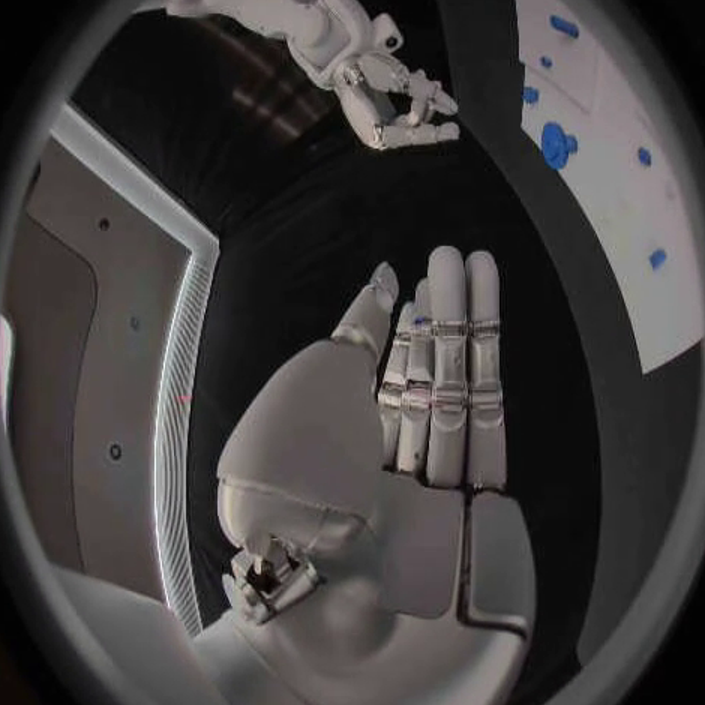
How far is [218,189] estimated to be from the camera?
3.710 ft

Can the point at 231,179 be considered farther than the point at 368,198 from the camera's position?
Yes

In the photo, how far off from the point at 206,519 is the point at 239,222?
165.5 cm

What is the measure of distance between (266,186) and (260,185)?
4.6 centimetres

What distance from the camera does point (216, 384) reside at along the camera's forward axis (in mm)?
985

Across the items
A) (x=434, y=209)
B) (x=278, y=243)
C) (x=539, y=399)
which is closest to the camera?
(x=539, y=399)

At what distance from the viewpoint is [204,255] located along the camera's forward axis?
1.211m

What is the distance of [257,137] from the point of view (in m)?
0.956

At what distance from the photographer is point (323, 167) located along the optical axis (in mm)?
1076

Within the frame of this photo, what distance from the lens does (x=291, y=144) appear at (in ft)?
3.468

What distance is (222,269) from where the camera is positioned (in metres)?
1.280

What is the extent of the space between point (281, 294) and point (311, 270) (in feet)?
0.585

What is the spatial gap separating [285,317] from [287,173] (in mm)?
956

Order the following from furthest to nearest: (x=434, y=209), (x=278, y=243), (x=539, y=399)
(x=278, y=243), (x=434, y=209), (x=539, y=399)

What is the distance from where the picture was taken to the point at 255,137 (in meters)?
0.953

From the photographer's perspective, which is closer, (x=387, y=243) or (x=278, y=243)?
(x=387, y=243)

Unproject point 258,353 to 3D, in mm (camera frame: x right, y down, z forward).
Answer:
(-442, 3, 912)

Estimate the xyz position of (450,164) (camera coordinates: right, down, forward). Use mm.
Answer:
(411, -637, 666)

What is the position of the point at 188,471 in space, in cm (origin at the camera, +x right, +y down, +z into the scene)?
(-97.1, 56.2, 90.2)

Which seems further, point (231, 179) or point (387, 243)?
point (231, 179)

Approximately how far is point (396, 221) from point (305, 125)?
90.0 cm

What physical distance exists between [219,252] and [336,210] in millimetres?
1065

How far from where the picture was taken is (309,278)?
0.891 meters
